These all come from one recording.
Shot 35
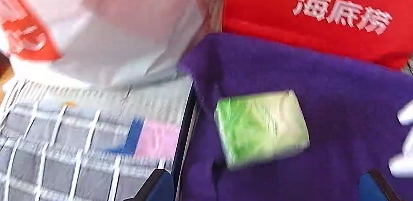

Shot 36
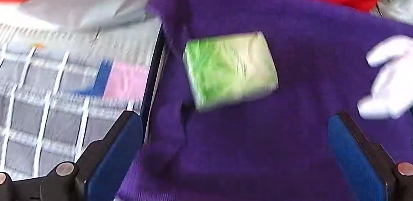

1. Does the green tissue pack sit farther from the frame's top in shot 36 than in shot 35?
No
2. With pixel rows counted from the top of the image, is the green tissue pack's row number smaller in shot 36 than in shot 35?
Yes
